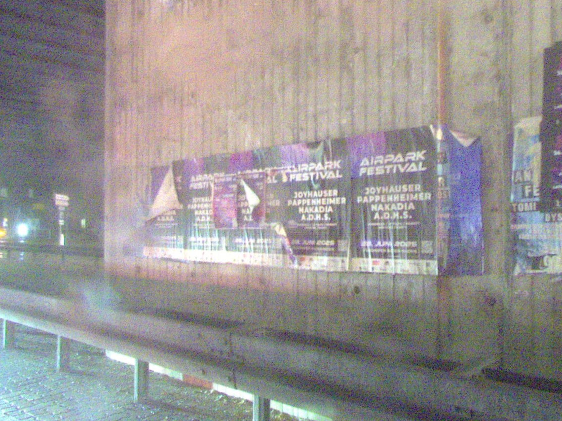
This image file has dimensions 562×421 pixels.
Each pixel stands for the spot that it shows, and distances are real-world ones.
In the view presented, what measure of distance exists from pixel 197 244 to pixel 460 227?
2.22 meters

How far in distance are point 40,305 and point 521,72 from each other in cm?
862

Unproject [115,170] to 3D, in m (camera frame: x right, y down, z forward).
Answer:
(-1.65, -0.39, 5.02)

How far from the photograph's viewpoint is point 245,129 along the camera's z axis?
377 centimetres

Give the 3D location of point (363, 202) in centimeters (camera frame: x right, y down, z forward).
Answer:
(51, -5, 303)

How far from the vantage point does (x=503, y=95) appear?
2.54 meters

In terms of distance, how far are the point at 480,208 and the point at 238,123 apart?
1965 millimetres

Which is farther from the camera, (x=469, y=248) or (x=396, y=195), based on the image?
(x=396, y=195)

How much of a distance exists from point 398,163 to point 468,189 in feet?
1.44

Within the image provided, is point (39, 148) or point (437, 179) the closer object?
point (437, 179)

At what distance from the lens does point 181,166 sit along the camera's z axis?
4333 millimetres

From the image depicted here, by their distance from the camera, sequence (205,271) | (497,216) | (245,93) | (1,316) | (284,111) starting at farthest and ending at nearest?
(1,316)
(205,271)
(245,93)
(284,111)
(497,216)

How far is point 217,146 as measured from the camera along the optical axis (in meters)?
4.02

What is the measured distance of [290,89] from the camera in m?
3.46

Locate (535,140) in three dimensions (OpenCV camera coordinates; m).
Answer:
(1.28, -0.34, 2.42)

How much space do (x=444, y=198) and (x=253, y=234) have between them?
1.53 meters

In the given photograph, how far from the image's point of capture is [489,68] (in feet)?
8.52

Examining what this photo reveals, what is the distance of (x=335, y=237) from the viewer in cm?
319

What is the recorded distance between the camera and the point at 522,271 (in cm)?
240

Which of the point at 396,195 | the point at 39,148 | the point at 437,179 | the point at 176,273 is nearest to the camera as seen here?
the point at 437,179

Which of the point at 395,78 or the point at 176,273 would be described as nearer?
the point at 395,78

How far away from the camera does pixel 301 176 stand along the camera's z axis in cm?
339

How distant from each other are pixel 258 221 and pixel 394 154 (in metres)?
1.17
